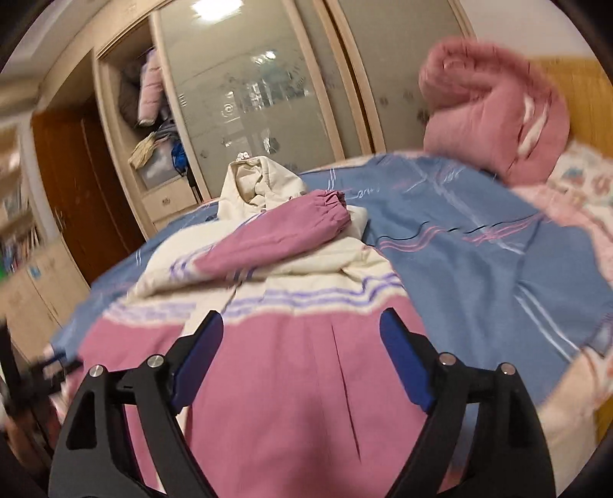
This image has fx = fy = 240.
1. Could you figure out which of pixel [375, 124] and pixel [341, 354] is farther away?
Options: pixel [341, 354] | pixel [375, 124]
pixel [375, 124]
2. Could you figure out which of pixel [185, 169] and pixel [240, 99] is farther away?
Options: pixel [240, 99] | pixel [185, 169]
pixel [185, 169]
3. Could you figure out which of pixel [161, 139] and pixel [290, 87] is farther away?
Options: pixel [161, 139] | pixel [290, 87]
pixel [161, 139]
4. How far from the camera would you say pixel [139, 84] is?
Options: 167.3cm | 106.2cm | 263.6cm | 415.2cm
106.2cm
5. Now find how far pixel [375, 124] is from pixel [290, 87].
Options: 47.4cm | 92.2cm
47.4cm
